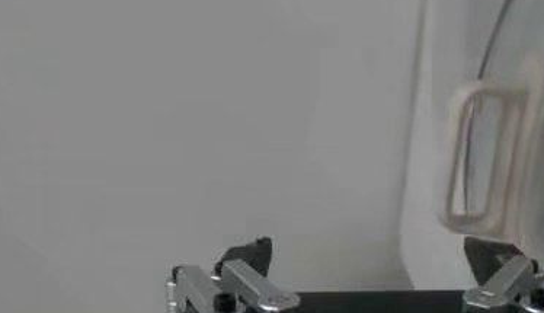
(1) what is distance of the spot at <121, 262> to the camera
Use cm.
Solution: Approx. 72 centimetres.
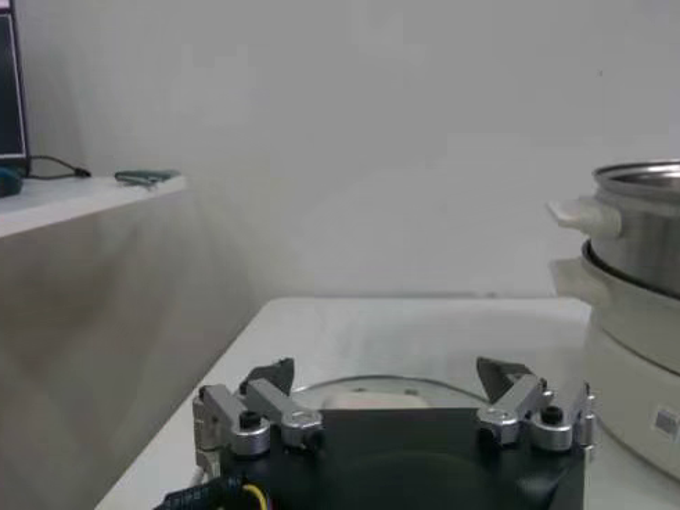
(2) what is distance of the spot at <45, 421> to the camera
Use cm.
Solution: Approx. 94 centimetres.
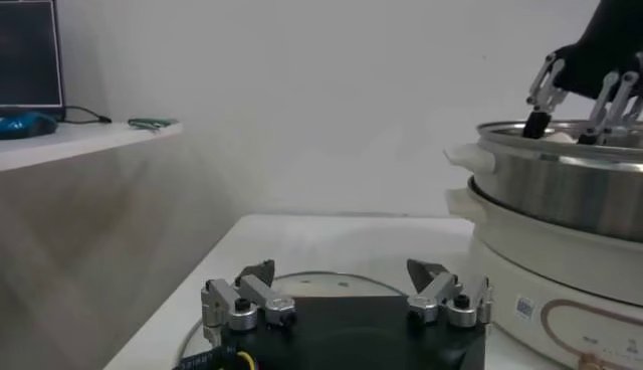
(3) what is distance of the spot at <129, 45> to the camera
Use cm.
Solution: Approx. 69 centimetres.
